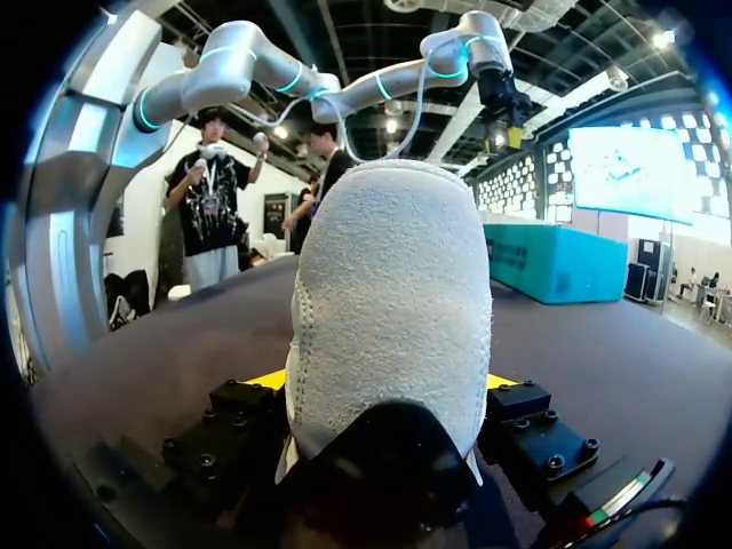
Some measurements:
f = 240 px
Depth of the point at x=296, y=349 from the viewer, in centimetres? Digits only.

6.4

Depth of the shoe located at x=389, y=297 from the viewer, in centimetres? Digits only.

6.0

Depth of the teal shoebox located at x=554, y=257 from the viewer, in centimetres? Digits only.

33.9

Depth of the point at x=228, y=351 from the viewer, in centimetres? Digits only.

18.4

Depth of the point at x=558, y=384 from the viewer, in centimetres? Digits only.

14.4

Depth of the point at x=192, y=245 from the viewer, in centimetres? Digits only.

108.2

